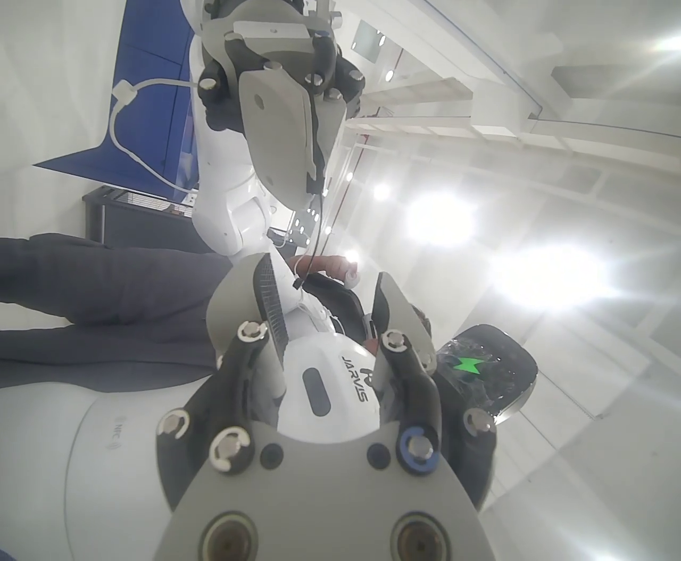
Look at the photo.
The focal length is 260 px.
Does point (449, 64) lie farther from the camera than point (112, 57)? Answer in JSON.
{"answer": true}
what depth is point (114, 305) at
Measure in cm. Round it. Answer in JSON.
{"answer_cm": 58}
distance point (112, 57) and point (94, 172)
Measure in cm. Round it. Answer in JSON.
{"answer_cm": 25}
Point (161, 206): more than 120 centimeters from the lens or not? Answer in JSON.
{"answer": true}
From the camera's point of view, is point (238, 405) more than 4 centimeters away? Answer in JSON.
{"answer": true}
